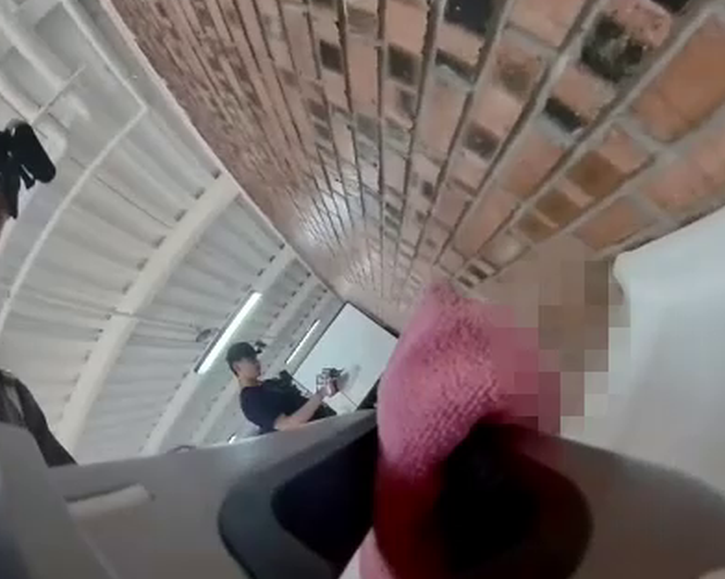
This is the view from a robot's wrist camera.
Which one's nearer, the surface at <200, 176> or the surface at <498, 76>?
The surface at <498, 76>.
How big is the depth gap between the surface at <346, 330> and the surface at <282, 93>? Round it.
About 298 centimeters.
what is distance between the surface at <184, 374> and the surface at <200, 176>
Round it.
About 272 centimeters.
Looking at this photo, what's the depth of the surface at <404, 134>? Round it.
About 37 centimeters.
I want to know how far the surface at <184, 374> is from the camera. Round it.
About 349 centimeters.
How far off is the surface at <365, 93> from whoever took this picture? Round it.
About 35 centimeters.
